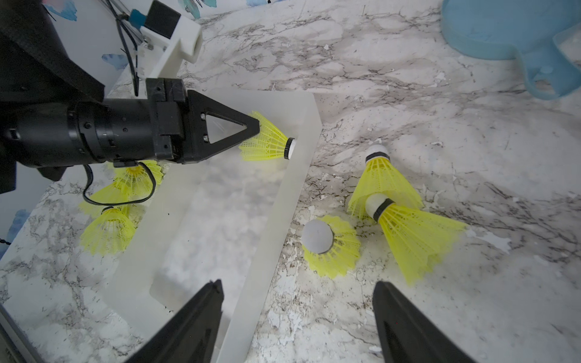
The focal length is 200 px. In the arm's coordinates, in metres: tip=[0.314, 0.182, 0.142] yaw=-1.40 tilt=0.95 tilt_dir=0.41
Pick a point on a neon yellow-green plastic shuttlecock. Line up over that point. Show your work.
Neon yellow-green plastic shuttlecock: at (329, 241)
Spot straight below the gripper: (332, 290)
Offset right in the image ≈ 0.010 m
Offset up in the image ≈ 0.035 m
Image right, in the arm's axes = (cos(yaw), sin(yaw)) = (cos(-1.40), sin(-1.40)) = (0.170, -0.985)
Image up, in the arm's axes = (-sin(yaw), cos(yaw)) = (0.985, 0.170)
Move = offset right × image right + offset up × image up = 0.010 × (0.170, -0.985) + 0.035 × (0.985, 0.170) = (0.036, -0.004) m
New position = tip + move = (0.314, 0.182) + (0.036, -0.004) = (0.350, 0.178) m
Length of the move = √(0.036² + (-0.004)²) = 0.036 m
Lined up before the move (within 0.02 m)? 0.036 ≥ 0.02, so no
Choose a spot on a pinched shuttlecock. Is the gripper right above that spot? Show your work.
Pinched shuttlecock: at (420, 233)
Spot straight below the gripper: (332, 290)
Offset right in the image ≈ 0.081 m
Offset up in the image ≈ 0.042 m
Image right, in the arm's axes = (cos(yaw), sin(yaw)) = (cos(-1.40), sin(-1.40)) = (0.170, -0.985)
Image up, in the arm's axes = (-sin(yaw), cos(yaw)) = (0.985, 0.170)
Move = offset right × image right + offset up × image up = 0.081 × (0.170, -0.985) + 0.042 × (0.985, 0.170) = (0.055, -0.073) m
New position = tip + move = (0.314, 0.182) + (0.055, -0.073) = (0.369, 0.109) m
Length of the move = √(0.055² + (-0.073)²) = 0.091 m
Lined up (within 0.02 m)? 0.091 ≥ 0.02, so no
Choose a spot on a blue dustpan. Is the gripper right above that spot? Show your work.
Blue dustpan: at (493, 29)
Spot straight below the gripper: (332, 290)
Offset right in the image ≈ 0.219 m
Offset up in the image ≈ 0.271 m
Image right, in the arm's axes = (cos(yaw), sin(yaw)) = (cos(-1.40), sin(-1.40)) = (0.170, -0.985)
Image up, in the arm's axes = (-sin(yaw), cos(yaw)) = (0.985, 0.170)
Move = offset right × image right + offset up × image up = 0.219 × (0.170, -0.985) + 0.271 × (0.985, 0.170) = (0.304, -0.170) m
New position = tip + move = (0.314, 0.182) + (0.304, -0.170) = (0.618, 0.012) m
Length of the move = √(0.304² + (-0.170)²) = 0.348 m
Lined up (within 0.02 m)? 0.348 ≥ 0.02, so no
